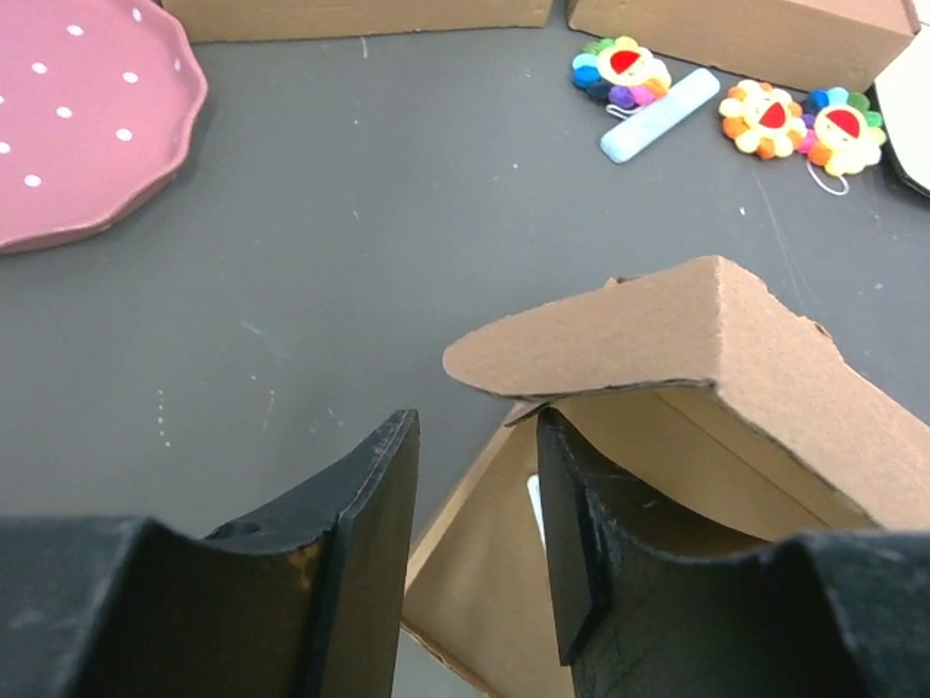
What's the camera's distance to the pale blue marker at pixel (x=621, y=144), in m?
approximately 0.383 m
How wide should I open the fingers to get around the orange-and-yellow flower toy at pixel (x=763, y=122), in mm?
approximately 69 mm
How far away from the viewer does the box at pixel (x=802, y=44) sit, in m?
approximately 0.429 m
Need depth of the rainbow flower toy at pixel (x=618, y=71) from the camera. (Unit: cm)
approximately 40.1 cm
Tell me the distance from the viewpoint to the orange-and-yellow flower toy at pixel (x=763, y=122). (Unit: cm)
approximately 41.4 cm
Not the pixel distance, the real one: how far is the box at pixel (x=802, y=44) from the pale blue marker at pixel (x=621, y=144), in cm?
approximately 18.5 cm
